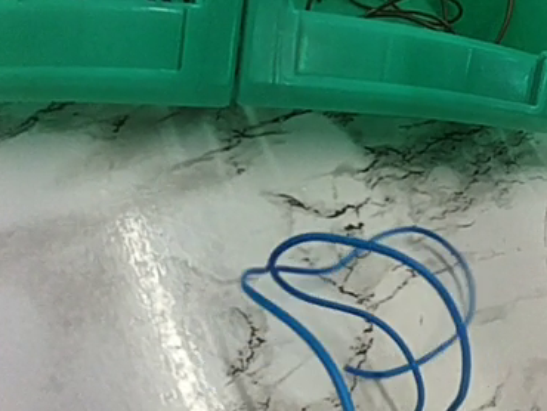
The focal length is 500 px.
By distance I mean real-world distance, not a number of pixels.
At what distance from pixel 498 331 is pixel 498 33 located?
0.377ft

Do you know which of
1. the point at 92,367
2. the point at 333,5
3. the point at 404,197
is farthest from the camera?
the point at 333,5

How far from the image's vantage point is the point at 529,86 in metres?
0.157

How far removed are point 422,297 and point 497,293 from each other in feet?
0.099

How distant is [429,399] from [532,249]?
0.076 metres

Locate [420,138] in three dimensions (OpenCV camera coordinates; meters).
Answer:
(0.057, -0.026, 0.185)

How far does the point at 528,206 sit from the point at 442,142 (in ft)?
0.144

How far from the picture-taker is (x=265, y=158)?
0.545ft

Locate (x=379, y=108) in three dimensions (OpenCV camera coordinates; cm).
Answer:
(3.2, -3.0, 14.9)

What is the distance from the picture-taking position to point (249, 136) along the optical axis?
0.554 feet

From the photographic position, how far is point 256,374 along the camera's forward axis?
131 millimetres

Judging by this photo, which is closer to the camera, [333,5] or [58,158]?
[58,158]

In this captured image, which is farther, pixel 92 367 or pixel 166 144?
pixel 166 144

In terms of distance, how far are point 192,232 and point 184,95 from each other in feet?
0.132

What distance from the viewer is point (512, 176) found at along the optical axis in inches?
7.34

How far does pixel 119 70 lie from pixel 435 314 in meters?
0.119

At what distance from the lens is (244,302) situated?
0.141 m

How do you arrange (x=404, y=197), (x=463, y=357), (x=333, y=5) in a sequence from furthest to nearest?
1. (x=333, y=5)
2. (x=404, y=197)
3. (x=463, y=357)

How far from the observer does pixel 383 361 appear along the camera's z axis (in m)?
0.139

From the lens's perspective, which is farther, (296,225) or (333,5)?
(333,5)

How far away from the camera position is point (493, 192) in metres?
0.180

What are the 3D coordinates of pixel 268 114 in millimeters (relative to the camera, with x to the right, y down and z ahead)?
(-2, -32, 175)

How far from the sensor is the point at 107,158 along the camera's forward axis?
6.04 inches
